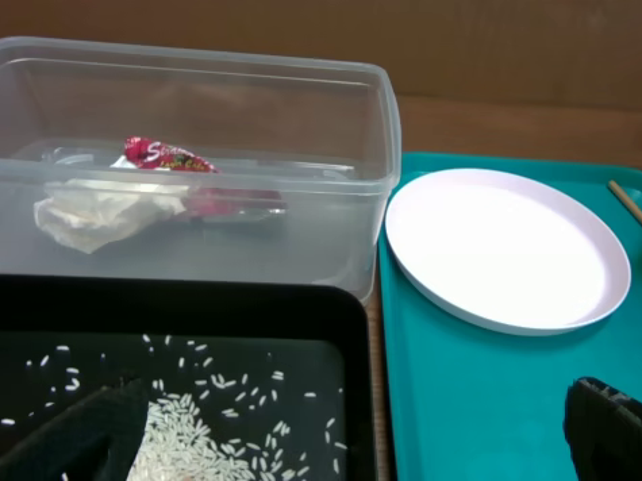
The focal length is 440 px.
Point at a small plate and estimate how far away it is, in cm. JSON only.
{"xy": [508, 251], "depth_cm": 35.1}
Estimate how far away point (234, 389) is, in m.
0.246
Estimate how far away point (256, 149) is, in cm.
41.5
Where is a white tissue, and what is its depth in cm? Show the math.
Pixel: (93, 212)
Opposite edges: (33, 212), (159, 221)
Apparent size = √((159 - 33)² + (221 - 212)²) = 126 px
Physical size ≈ 7.7 cm
Depth = focal length · physical size / apparent size = 440 · 7.7 / 126 = 26.9 cm
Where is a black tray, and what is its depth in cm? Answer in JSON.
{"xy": [285, 327], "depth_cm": 27.0}
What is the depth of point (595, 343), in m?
0.294
